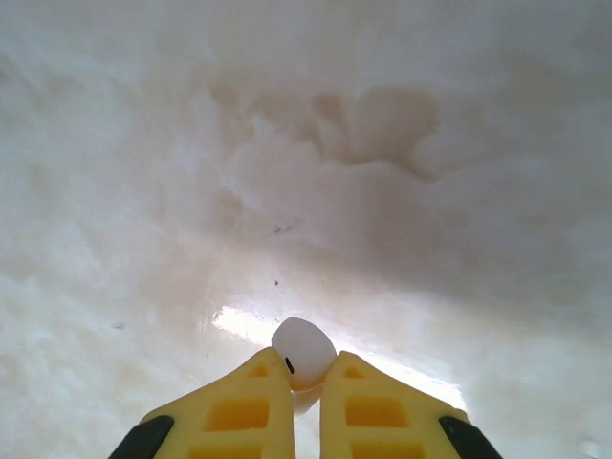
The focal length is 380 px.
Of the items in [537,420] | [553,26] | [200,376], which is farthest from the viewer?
[200,376]

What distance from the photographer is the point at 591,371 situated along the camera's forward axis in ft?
0.393

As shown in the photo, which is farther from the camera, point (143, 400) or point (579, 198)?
point (143, 400)

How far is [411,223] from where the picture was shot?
0.405 ft

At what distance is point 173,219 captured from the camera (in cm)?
14.1

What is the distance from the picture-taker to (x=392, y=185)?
0.402 ft

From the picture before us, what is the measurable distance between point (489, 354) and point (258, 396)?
9.0 cm

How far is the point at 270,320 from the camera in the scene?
0.460 ft

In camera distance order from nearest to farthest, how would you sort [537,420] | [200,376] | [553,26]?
[553,26] < [537,420] < [200,376]

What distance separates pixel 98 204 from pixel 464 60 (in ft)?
0.459

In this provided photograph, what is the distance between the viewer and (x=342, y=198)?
0.127m

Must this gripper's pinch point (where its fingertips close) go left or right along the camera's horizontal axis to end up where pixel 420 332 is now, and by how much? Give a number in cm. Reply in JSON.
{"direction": "right", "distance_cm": 3.9}

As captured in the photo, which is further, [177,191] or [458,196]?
[177,191]

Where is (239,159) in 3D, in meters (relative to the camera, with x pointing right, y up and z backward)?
(-0.023, 0.026, -0.132)

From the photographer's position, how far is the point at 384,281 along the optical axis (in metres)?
0.129

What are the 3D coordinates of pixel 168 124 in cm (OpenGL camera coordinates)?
(-5.0, 3.9, -13.5)

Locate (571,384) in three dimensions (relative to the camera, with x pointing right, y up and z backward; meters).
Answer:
(0.087, -0.050, -0.122)

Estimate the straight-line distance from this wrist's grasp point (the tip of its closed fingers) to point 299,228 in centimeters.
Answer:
5.4

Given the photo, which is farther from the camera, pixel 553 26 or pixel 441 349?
pixel 441 349

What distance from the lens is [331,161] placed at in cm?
12.5

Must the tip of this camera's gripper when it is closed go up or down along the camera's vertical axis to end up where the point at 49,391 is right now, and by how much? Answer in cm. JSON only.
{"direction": "down", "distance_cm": 3.7}

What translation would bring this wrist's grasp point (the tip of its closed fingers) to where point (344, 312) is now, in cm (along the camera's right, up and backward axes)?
(1.3, 0.7, -4.0)

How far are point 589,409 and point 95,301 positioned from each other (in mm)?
186

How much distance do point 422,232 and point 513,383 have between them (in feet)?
0.198

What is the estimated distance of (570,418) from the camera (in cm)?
12.4

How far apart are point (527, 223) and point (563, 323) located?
3.5 cm

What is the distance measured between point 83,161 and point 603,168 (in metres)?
0.178
